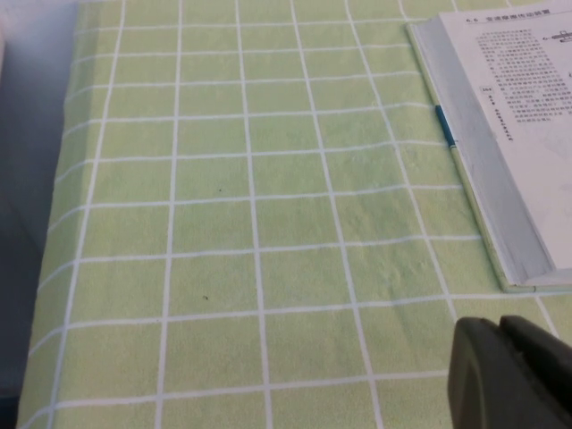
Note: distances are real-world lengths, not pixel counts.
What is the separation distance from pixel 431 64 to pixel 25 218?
1.567 feet

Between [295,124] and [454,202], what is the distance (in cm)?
11.7

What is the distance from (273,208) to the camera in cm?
31.6

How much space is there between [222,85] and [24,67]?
0.733ft

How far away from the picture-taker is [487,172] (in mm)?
336

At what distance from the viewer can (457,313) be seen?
0.274m

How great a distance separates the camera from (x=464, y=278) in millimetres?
288

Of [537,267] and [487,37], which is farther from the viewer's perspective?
[487,37]

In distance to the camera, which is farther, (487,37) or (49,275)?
(487,37)

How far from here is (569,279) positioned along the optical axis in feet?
0.941

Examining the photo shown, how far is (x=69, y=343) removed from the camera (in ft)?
0.842

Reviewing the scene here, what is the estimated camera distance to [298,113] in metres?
0.374

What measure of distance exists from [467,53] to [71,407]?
35.9 centimetres

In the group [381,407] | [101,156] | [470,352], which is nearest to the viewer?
[470,352]

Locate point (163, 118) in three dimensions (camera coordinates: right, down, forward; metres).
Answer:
(-0.081, -0.070, 0.366)

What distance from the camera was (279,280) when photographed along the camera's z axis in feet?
0.930

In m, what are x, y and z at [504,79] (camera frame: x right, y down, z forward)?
(0.160, -0.103, 0.392)

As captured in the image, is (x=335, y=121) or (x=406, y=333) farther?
(x=335, y=121)

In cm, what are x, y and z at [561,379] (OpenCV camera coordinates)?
(4.5, 2.5, 8.7)

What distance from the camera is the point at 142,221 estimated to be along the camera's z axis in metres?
0.307

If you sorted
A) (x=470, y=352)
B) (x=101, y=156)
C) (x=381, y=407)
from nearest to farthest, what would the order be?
(x=470, y=352)
(x=381, y=407)
(x=101, y=156)

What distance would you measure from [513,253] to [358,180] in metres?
0.097

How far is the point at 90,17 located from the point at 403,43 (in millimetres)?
255
